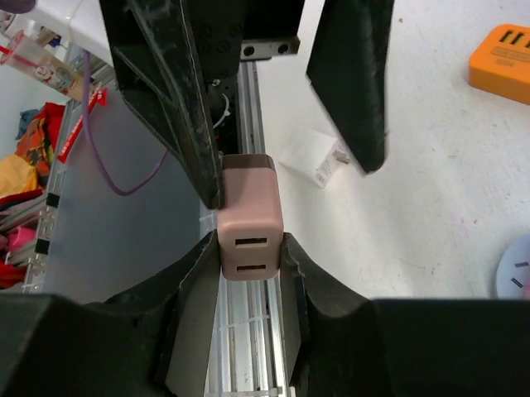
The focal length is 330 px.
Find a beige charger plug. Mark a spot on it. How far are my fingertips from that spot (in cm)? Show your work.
Where the fingertips would meet: pixel (251, 239), depth ≈ 14.9 cm
Beige charger plug: pixel (251, 218), depth ≈ 12.3 cm
Forward = object depth − fingertip depth = 12.3 − 14.9 = -2.6 cm
Right of the fingertips ≈ 0.1 cm
Down from the fingertips ≈ -1.1 cm
Distance = √(forward² + right² + down²) = √((-2.6)² + 0.1² + (-1.1)²) = 2.8 cm
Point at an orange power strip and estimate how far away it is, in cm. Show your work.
Pixel: (499, 64)
Opposite edges: (499, 26), (499, 94)
Apparent size = 94 − 26 = 68 px
Actual size ≈ 6.2 cm
Depth = focal length × actual size / apparent size = 330 × 6.2 / 68 = 30.1 cm
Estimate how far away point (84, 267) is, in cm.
58.5
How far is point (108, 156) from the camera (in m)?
0.676
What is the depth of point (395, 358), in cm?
3.0
